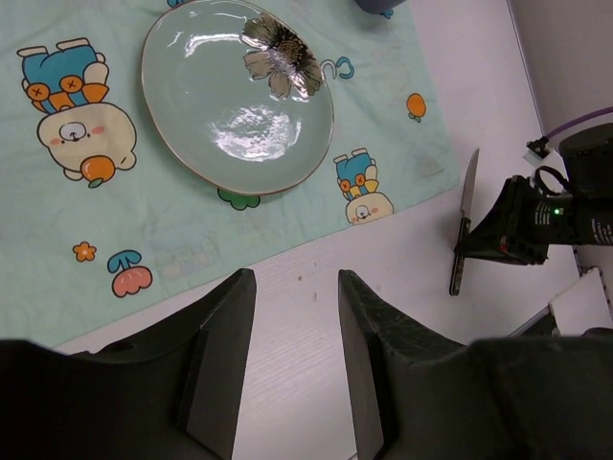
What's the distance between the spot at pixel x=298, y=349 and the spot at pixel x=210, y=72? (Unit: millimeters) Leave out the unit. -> 293
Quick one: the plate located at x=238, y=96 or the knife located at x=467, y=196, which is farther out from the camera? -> knife
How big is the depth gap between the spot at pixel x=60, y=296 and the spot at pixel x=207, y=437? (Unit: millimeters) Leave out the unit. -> 207
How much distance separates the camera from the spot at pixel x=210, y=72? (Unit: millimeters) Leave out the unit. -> 367
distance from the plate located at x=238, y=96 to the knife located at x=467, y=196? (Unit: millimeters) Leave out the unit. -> 360
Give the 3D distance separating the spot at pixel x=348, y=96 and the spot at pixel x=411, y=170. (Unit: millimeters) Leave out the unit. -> 128
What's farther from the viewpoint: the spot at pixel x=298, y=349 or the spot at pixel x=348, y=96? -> spot at pixel x=348, y=96
